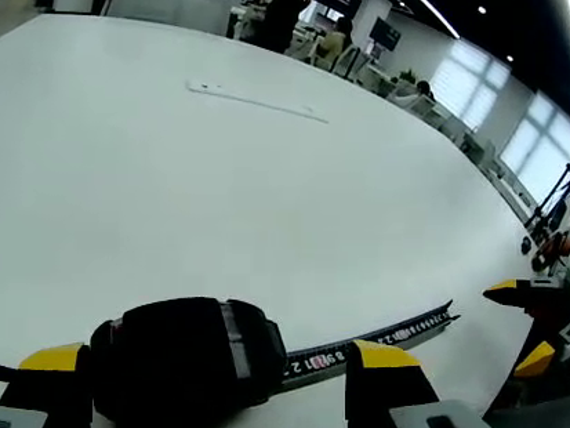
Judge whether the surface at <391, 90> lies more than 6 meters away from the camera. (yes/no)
No.

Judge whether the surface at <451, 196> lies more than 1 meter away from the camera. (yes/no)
No.

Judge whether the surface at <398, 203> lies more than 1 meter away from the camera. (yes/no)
No.

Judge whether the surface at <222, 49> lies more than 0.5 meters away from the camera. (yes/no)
Yes.

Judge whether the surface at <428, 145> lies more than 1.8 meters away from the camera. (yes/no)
No.

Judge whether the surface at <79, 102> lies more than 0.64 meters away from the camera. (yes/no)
No.

